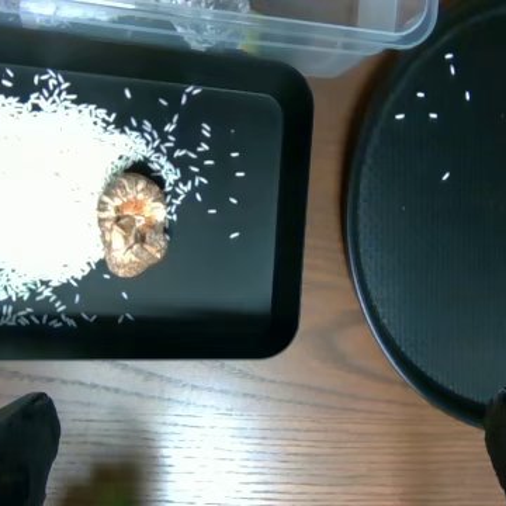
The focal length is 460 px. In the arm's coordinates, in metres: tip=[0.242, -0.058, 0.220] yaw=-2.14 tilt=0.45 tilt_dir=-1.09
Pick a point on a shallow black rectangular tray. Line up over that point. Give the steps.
Shallow black rectangular tray: pixel (215, 301)
Going straight down, the gripper lands at: (196, 278)
Gap right in the picture ~ 0.013 m
Gap up in the picture ~ -0.017 m
Picture right, in the arm's axes = (cos(yaw), sin(yaw)) = (cos(-2.14), sin(-2.14)) = (-0.539, -0.842)
Picture up, in the arm's axes = (-sin(yaw), cos(yaw)) = (0.842, -0.539)
Move = gap right * picture right + gap up * picture up = 0.013 * (-0.539, -0.842) + (-0.017) * (0.842, -0.539) = (-0.021, -0.002) m
New position = tip + move = (0.242, -0.058) + (-0.021, -0.002) = (0.221, -0.060) m
Length of the move = sqrt((-0.021)**2 + (-0.002)**2) = 0.021 m
Lined up already (within 0.02 m)? 0.021 >= 0.02, so no
